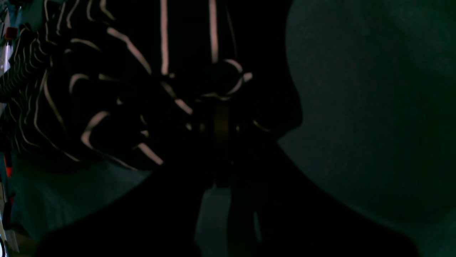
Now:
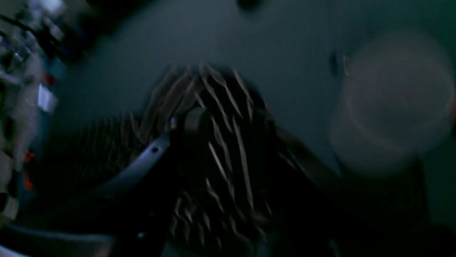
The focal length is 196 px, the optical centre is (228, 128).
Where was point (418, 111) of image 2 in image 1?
out of view
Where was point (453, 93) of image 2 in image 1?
out of view
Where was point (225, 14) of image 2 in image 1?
out of view
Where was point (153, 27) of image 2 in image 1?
out of view
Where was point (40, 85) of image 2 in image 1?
out of view
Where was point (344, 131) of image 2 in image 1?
out of view
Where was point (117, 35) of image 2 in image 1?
out of view
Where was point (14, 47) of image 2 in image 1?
out of view
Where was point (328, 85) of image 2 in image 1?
out of view
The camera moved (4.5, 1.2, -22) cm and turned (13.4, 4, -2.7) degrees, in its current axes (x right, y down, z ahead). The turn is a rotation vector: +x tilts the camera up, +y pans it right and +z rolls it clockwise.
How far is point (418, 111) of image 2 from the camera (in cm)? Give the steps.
Same point in image 1: out of view, so can't triangulate
Depth by eye ≈ 22.3 cm
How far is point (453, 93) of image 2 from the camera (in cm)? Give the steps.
Same point in image 1: out of view, so can't triangulate
Depth by eye ≈ 21.3 cm
